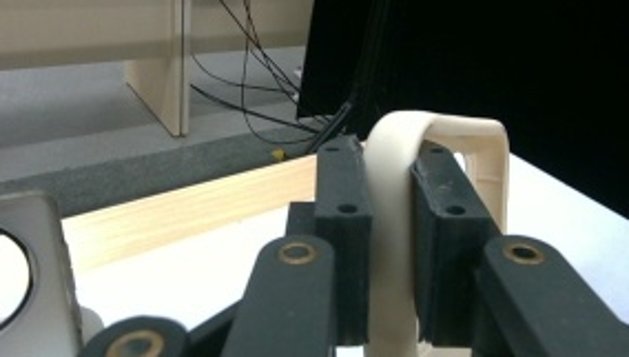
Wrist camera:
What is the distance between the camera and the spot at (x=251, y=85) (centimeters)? 223.1
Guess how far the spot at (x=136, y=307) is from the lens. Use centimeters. 36.5
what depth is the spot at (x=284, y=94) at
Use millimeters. 2235
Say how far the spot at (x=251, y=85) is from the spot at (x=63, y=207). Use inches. 40.9
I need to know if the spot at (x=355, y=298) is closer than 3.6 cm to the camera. Nope.
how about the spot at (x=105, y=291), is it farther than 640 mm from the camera Nope.
